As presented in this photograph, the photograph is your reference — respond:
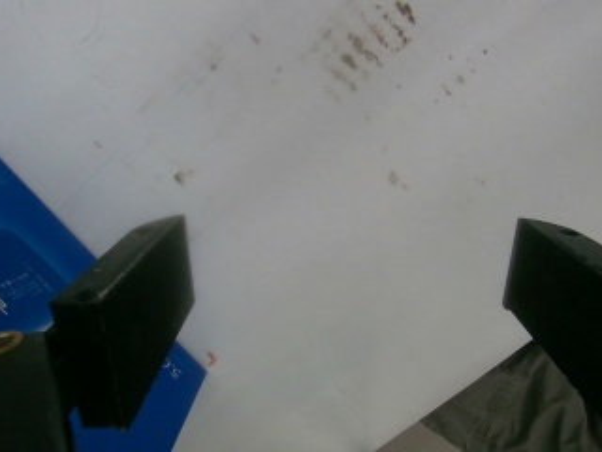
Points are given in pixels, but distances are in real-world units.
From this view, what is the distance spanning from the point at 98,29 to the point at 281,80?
11.9 cm

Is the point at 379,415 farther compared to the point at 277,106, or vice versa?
the point at 379,415

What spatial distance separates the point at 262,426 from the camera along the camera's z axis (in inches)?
12.56

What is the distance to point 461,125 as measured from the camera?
26.5 cm

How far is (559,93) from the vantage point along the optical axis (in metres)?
0.259

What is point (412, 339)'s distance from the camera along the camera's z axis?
0.300 meters

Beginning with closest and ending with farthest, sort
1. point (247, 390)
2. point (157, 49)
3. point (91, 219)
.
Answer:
point (157, 49) → point (91, 219) → point (247, 390)

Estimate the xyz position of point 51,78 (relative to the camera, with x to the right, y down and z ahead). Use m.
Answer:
(-0.161, -0.096, 0.265)

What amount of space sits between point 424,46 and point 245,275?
193mm

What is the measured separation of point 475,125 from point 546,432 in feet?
1.110

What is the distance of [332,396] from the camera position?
312 mm

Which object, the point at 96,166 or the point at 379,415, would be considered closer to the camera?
the point at 96,166

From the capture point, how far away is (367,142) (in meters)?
0.269

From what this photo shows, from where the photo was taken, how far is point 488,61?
256 mm

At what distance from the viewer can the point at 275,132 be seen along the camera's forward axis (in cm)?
26.9

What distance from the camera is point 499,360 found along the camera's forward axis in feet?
0.993

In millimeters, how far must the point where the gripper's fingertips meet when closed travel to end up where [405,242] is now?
181

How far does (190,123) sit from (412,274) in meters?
0.183

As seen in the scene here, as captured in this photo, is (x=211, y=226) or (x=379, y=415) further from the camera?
(x=379, y=415)

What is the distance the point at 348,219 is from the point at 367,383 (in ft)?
0.421

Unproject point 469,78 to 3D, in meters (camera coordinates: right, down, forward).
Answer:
(0.108, -0.095, 0.258)

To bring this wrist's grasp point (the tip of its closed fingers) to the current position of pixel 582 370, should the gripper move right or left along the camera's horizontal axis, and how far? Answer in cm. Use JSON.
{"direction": "right", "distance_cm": 4.2}

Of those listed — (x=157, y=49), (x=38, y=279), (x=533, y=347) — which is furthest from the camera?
(x=533, y=347)

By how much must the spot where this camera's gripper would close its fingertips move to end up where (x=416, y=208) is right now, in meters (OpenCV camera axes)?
(0.067, -0.020, 0.165)

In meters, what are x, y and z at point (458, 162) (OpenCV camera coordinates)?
(0.105, -0.042, 0.270)

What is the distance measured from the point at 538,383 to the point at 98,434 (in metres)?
0.416

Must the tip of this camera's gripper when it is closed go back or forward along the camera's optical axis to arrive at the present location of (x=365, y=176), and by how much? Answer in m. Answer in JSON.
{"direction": "forward", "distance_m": 0.161}
